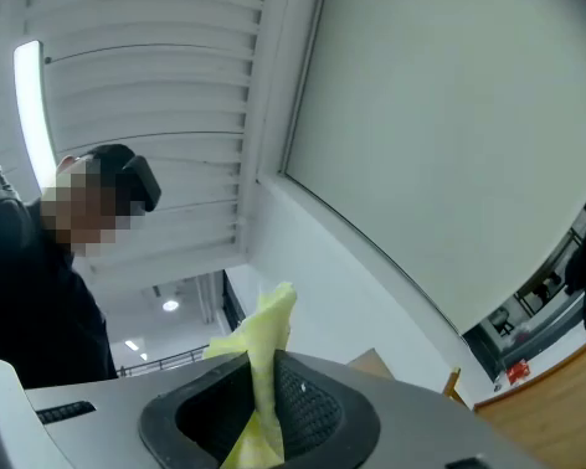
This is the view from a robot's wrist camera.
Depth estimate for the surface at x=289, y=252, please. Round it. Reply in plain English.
It's about 1.6 meters away.
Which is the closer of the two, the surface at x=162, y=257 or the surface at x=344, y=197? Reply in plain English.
Pretty sure it's the surface at x=344, y=197.
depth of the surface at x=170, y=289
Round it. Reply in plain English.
Roughly 4.7 meters from the viewpoint.
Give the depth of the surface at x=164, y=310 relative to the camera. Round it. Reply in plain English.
4.8 meters, roughly.
